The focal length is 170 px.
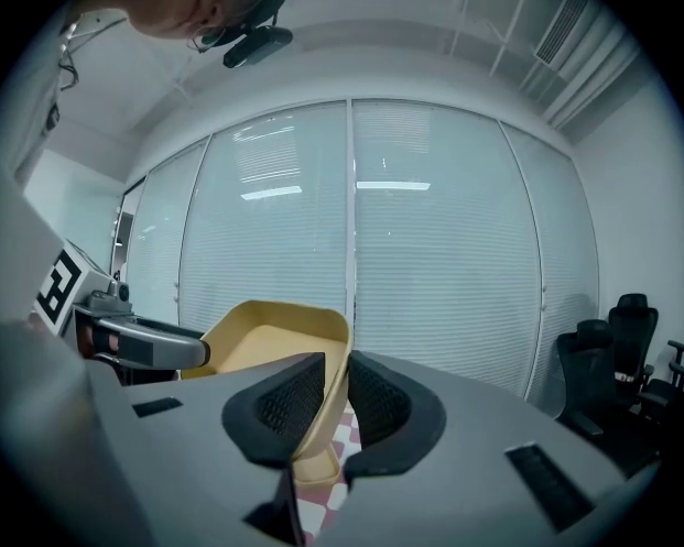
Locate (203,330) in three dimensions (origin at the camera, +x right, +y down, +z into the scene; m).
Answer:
(-0.785, 0.330, 0.755)

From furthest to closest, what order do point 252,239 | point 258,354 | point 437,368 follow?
point 252,239 → point 437,368 → point 258,354

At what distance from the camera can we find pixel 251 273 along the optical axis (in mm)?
748

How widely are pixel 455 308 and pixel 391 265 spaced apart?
342 millimetres

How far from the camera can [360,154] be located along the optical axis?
71.7cm

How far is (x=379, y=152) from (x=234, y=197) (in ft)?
2.684

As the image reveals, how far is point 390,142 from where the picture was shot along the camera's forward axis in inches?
27.77

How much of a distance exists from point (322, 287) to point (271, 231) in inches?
14.44

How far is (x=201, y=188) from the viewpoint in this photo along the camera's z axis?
82.1 cm

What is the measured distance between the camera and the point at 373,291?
0.677 m

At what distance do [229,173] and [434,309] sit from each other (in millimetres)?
1328

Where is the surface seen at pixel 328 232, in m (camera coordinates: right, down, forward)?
(-0.058, -0.179, 0.716)

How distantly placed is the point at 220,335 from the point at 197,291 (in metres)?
0.934

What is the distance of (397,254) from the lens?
0.675 m

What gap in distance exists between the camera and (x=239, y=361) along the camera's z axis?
151 millimetres

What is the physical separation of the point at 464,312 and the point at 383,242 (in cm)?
47.1

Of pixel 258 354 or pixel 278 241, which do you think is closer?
pixel 258 354

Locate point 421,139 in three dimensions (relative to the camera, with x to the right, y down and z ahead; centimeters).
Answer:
(42.5, -71.3, 68.9)

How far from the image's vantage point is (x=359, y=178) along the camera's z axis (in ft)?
2.329

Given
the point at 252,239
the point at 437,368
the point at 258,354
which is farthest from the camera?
the point at 252,239

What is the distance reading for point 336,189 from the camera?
0.722 metres

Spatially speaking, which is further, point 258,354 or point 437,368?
point 437,368
